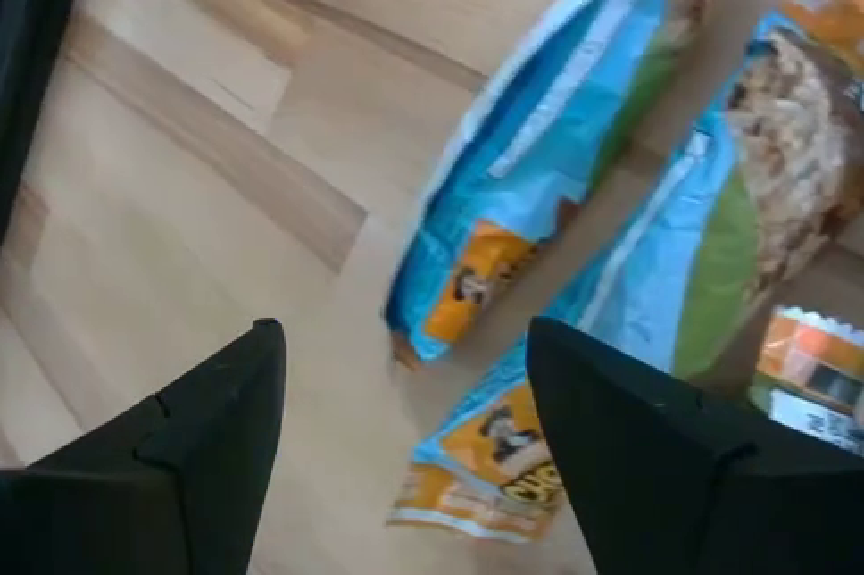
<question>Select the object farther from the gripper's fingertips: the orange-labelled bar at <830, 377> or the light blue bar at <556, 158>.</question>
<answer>The orange-labelled bar.</answer>
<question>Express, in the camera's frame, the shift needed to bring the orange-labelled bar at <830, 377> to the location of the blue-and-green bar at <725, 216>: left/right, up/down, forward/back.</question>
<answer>24mm to the left, then 29mm up, then 8mm back.</answer>
